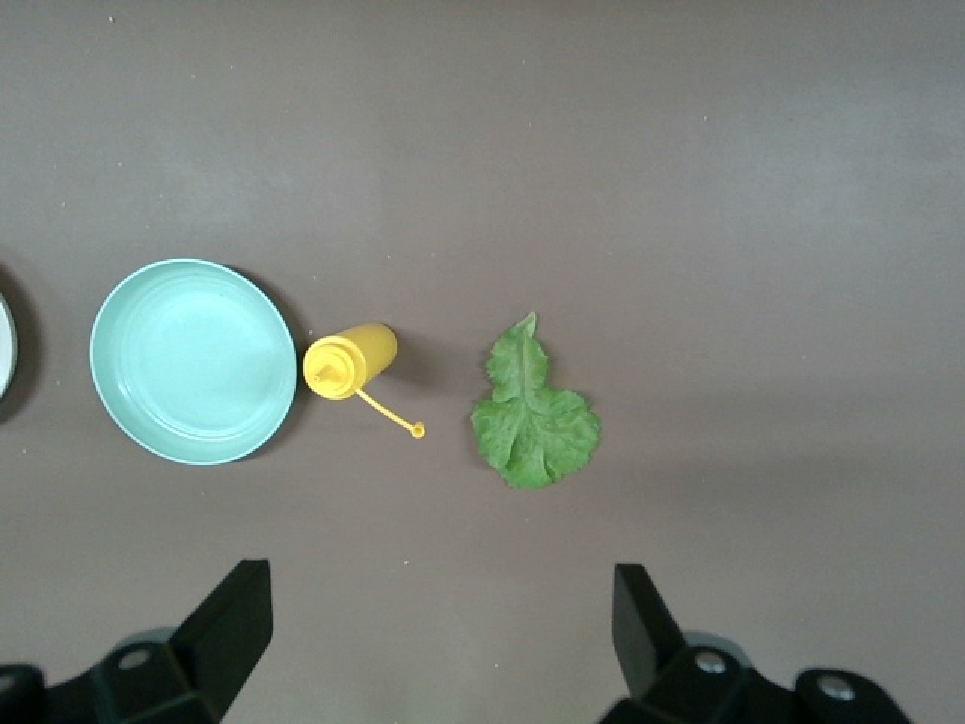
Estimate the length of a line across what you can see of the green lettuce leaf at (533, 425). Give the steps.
Physical span ≈ 14.1 cm
Edges: (490, 354), (563, 475)
Span in pixels = √((563 - 490)² + (475 - 354)²) = 141 px
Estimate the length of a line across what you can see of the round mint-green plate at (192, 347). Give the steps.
Physical span ≈ 19.7 cm
Edges: (193, 260), (193, 463)
Span in pixels = 463 - 260 = 203 px
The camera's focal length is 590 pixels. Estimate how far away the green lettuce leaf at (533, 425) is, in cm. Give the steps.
Distance = focal length · physical span / span in pixels = 590 · 14.1 / 141 = 59.0 cm
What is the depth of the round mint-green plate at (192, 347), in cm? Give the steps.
Distance = focal length · physical span / span in pixels = 590 · 19.7 / 203 = 57.3 cm
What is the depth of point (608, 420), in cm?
57.2
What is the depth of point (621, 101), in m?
0.522
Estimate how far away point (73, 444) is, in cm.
59.3
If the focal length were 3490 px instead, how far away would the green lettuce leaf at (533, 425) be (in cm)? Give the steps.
Distance = focal length · physical span / span in pixels = 3490 · 14.1 / 141 = 349.0 cm
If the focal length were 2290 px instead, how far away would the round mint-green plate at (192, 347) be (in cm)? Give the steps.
Distance = focal length · physical span / span in pixels = 2290 · 19.7 / 203 = 222.2 cm
